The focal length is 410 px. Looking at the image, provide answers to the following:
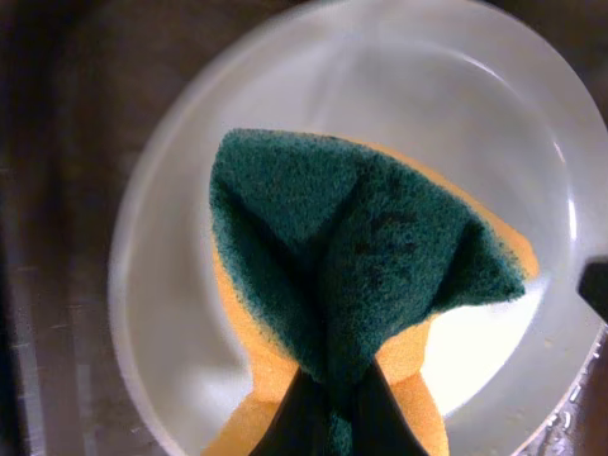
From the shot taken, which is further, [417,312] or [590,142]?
[590,142]

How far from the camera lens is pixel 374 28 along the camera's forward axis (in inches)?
5.76

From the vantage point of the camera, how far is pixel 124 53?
14.2 cm

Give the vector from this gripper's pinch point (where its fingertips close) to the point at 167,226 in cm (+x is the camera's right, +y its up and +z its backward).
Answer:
(-5.7, 3.5, -6.0)

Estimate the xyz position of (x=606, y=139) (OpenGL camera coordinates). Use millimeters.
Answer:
(131, 38, -166)

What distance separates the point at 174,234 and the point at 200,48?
0.217ft

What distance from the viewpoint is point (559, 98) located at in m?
0.16

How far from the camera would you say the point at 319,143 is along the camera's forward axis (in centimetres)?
8.7

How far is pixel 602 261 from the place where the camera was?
0.18 meters

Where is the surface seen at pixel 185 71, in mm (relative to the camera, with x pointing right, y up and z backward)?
(-40, 54, -145)

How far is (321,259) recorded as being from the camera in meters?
0.09

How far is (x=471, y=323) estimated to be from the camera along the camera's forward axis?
0.18 meters

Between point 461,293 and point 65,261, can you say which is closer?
point 461,293

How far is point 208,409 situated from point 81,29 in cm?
14.5

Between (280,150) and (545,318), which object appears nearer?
(280,150)

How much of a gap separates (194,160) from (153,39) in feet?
0.14

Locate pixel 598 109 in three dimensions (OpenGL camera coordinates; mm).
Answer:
(126, 51, -164)

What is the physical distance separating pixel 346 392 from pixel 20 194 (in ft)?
0.43

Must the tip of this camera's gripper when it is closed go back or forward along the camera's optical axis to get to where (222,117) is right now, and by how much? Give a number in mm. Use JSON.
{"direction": "forward", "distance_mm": 54}

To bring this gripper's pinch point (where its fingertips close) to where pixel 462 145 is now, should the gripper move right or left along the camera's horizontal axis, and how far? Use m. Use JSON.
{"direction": "right", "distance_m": 0.056}

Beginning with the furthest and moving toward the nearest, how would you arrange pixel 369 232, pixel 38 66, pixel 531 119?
1. pixel 531 119
2. pixel 38 66
3. pixel 369 232

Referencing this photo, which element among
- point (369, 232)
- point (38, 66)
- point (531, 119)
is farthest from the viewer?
point (531, 119)

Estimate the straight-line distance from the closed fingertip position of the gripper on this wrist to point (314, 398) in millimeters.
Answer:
25

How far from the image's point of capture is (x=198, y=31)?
5.64 inches

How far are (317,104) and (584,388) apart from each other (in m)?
0.19

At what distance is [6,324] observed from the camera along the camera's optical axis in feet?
0.50

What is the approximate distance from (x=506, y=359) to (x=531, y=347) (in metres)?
0.01
